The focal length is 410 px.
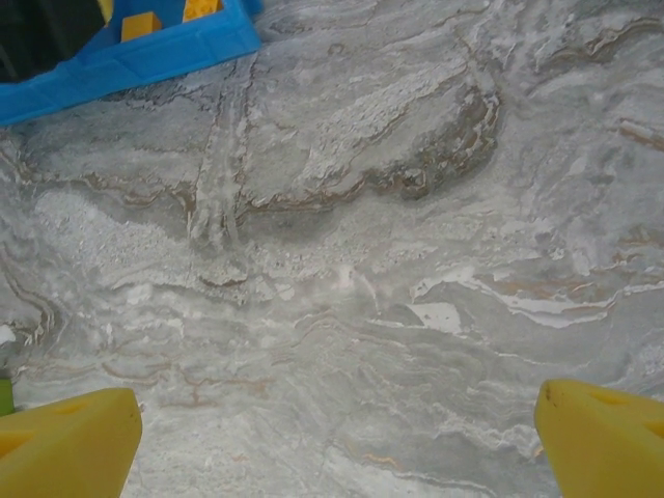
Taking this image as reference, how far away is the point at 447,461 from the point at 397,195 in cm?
18.0

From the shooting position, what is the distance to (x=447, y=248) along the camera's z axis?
0.282 meters

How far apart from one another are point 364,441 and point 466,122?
0.236 metres

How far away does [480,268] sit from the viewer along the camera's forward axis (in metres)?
0.274

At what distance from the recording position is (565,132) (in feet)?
0.927

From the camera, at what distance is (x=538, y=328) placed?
10.14 inches

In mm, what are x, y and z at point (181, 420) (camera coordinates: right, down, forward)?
(-112, 126, 295)

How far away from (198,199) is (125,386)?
157 millimetres

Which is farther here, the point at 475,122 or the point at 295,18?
the point at 295,18

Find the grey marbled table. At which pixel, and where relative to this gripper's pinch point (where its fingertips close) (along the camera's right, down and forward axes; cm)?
[394, 208], offset (4.4, -6.6, 20.4)

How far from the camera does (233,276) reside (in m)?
0.312

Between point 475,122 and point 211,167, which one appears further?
point 211,167

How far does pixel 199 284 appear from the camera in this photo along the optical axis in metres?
0.317

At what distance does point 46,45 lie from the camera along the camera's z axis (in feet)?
0.691

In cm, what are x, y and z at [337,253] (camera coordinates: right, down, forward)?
(0.3, 0.3, 29.9)

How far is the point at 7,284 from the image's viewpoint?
0.358 m

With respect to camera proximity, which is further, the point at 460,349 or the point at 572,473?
the point at 460,349

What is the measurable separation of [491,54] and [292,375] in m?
0.283
